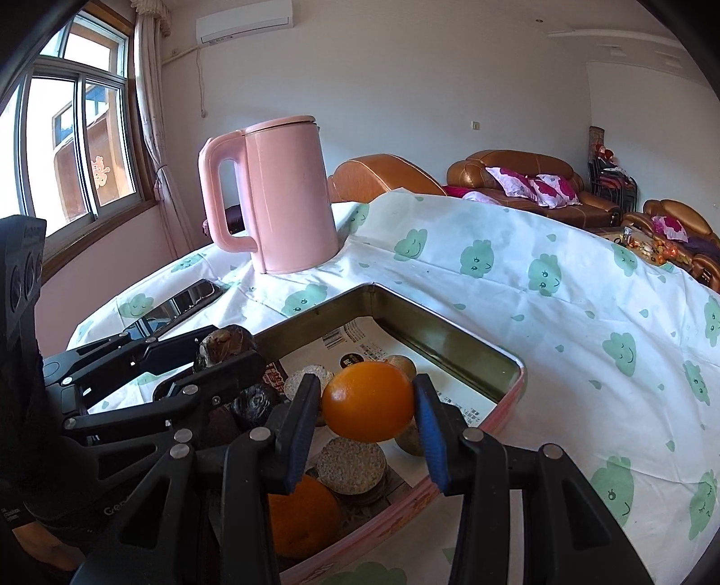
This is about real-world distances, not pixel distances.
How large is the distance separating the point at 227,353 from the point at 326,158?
234.8cm

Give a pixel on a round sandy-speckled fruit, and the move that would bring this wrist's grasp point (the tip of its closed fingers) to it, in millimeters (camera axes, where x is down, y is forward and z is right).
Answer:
(351, 466), offset (39, -10, -7)

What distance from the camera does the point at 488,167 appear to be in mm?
2141

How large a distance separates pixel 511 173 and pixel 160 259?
2940 millimetres

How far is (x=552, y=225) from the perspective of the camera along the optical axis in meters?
0.29

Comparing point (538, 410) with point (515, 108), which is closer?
point (538, 410)

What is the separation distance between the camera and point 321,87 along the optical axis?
1.73 metres

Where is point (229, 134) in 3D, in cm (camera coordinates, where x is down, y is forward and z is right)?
(-21.9, 26.4, -16.7)

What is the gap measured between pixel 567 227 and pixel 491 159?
2.54 metres

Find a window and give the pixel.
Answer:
(68,135)

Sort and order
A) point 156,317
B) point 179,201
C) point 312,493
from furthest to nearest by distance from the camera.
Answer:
point 179,201
point 156,317
point 312,493

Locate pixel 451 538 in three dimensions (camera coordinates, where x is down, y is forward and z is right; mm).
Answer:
(118, 101, 45)

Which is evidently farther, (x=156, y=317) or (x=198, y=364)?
(x=156, y=317)

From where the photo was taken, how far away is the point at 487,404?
0.548ft

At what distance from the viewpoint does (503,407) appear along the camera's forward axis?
12.0 centimetres

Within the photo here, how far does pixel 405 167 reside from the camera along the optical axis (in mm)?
1233

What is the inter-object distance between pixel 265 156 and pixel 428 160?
8.102 feet

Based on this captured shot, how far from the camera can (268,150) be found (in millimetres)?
291

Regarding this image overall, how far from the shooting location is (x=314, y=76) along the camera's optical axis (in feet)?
5.42
